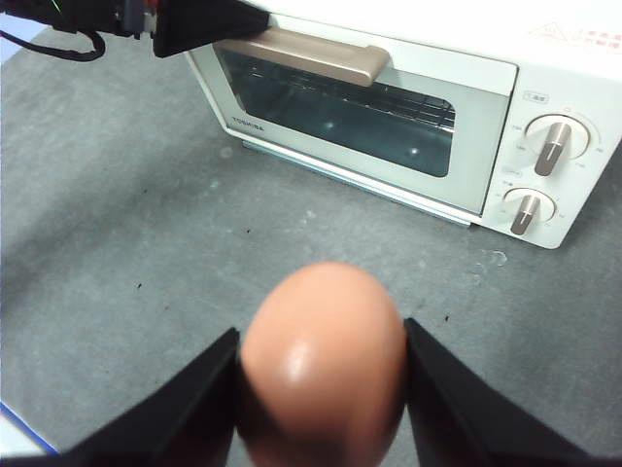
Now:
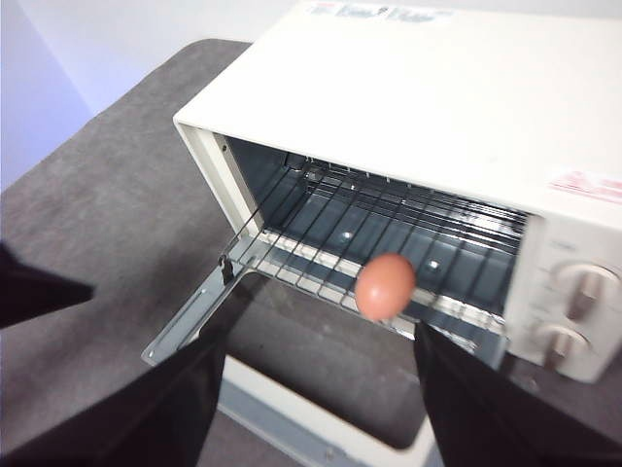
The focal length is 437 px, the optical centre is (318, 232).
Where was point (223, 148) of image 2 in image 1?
hidden
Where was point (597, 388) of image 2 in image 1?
[559, 256]
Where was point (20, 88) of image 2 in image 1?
out of view
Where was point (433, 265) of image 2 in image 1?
[413, 151]
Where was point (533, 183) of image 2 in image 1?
[512, 33]
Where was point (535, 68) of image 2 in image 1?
out of view
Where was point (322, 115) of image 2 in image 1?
out of view
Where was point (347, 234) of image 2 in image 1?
[331, 125]
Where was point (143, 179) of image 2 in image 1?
[120, 73]
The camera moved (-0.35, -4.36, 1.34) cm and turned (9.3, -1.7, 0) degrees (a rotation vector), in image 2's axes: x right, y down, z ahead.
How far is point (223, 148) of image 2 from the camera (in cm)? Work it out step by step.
Match in image 1: hidden, so can't triangulate
Depth: about 38.8 cm
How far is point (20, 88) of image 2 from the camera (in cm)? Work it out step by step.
Match in image 1: out of view, so can't triangulate
Depth: about 121.1 cm
